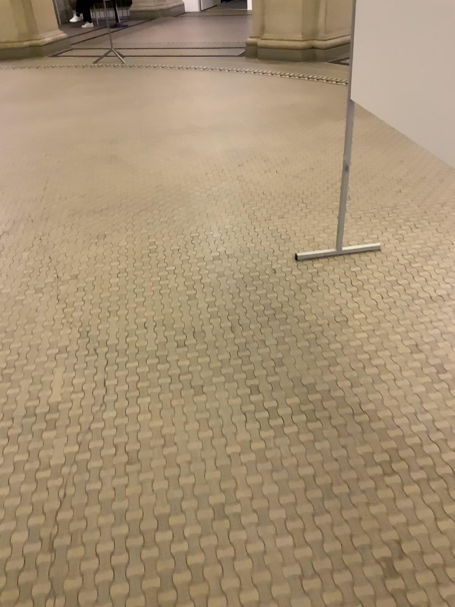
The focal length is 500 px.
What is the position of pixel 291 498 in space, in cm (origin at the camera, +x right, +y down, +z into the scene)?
(18, 57, 143)

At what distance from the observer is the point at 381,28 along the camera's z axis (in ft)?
5.52

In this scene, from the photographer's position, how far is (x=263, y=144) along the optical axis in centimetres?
393

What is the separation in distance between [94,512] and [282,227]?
181 cm

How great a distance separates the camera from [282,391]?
1.77m

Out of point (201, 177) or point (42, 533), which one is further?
point (201, 177)

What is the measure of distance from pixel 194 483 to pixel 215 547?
21 cm

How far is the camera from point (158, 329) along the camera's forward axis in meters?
2.09

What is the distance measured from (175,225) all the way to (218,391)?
4.42 feet

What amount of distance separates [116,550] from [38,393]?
71 cm

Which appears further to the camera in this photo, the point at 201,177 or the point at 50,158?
the point at 50,158

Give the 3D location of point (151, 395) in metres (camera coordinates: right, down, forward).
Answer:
(-0.27, 0.35, 1.79)

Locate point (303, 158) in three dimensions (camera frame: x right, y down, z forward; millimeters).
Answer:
(557, -1000, 3643)

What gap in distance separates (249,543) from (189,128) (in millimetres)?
3746

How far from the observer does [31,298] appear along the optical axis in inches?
92.7

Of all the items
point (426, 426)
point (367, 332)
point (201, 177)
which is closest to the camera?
point (426, 426)

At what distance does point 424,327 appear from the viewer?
1.99m

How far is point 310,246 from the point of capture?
2.60 metres

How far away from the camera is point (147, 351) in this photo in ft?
6.51

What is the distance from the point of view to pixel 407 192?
3.04m

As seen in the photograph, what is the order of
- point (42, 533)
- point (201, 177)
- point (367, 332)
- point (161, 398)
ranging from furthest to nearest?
point (201, 177)
point (367, 332)
point (161, 398)
point (42, 533)

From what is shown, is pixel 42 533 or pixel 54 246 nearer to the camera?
pixel 42 533

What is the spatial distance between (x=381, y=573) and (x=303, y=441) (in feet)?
1.43
